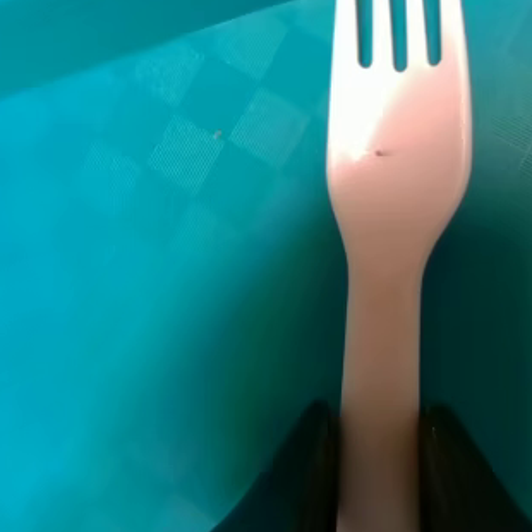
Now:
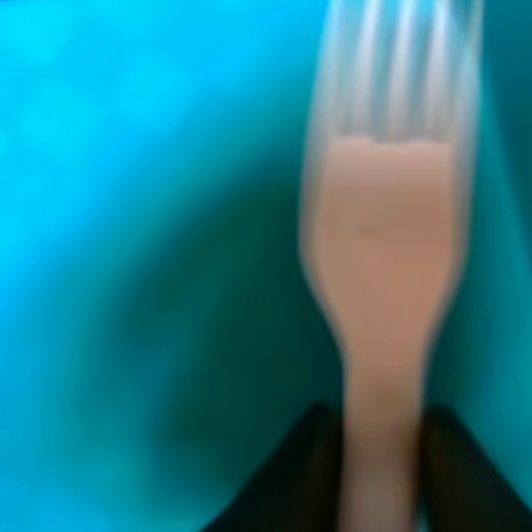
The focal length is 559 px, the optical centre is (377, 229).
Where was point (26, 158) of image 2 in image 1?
[246, 162]
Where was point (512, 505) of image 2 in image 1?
on the gripper
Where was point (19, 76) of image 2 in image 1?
[242, 88]
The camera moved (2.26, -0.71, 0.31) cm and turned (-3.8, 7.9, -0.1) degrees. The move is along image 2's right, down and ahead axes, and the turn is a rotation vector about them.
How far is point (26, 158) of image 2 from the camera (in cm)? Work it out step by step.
In image 1: (246, 162)
Lens distortion: small
Without the rotation = (246, 162) rotated by (3.8, -7.9, 0.1) degrees = (160, 120)
Shift in x = 160 - 26 = 134 px
Pixels from centre = 160 - 377 = -217 px
Depth = (focal length * move right - pixels from centre * move ahead) / shift = (559 * 2.26 - (-217) * 0.31) / 134 = (1263.34 - (-67.27)) / 134 = 1330.61 / 134 = 9.9 cm
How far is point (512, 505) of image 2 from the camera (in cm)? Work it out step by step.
In image 1: it moves with the camera, so can't triangulate
Depth: about 6.0 cm
